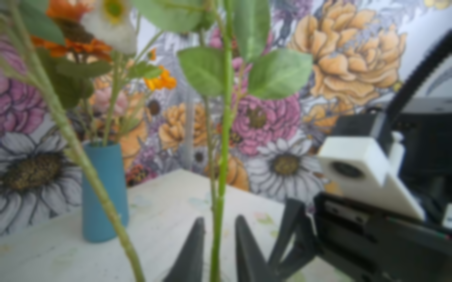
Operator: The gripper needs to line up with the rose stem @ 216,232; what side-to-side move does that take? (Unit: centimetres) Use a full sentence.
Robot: To line the gripper up with the rose stem @ 216,232, it needs to move 0.1 centimetres to the left.
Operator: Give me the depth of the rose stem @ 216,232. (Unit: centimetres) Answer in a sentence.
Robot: The camera's distance to the rose stem @ 216,232 comes out to 8.8 centimetres.
